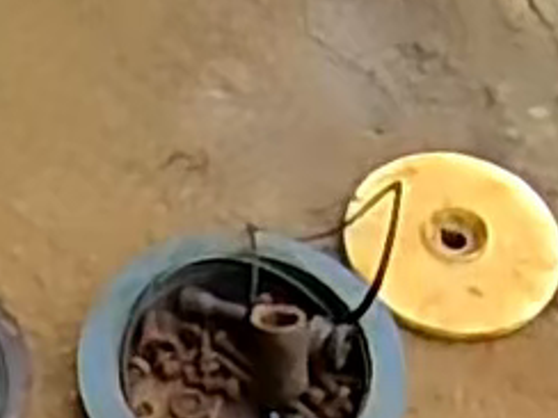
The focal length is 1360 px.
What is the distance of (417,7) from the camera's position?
2.805 ft

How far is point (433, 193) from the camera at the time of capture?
74.5cm

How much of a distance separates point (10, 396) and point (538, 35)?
0.41 m

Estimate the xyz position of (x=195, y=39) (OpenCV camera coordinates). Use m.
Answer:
(-0.050, -0.101, 0.820)

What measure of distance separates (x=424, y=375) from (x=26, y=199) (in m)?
0.23

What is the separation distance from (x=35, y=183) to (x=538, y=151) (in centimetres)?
28.5

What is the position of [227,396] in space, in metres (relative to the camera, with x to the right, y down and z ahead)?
(-0.025, 0.091, 0.654)

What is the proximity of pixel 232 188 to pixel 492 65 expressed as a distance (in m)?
0.19

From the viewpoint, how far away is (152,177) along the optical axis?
29.52 inches

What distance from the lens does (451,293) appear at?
27.84 inches

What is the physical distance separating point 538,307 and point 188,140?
0.696 ft

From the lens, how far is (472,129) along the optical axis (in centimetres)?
79.4

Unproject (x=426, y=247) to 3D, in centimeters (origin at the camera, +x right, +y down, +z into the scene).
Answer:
(7.7, 2.1, 72.3)

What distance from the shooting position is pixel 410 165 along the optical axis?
0.76 metres

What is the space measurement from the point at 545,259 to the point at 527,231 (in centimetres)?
1.8

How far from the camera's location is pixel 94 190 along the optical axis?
0.74 meters

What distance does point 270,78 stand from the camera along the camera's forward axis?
80.3 cm

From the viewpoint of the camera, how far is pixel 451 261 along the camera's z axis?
0.72 m
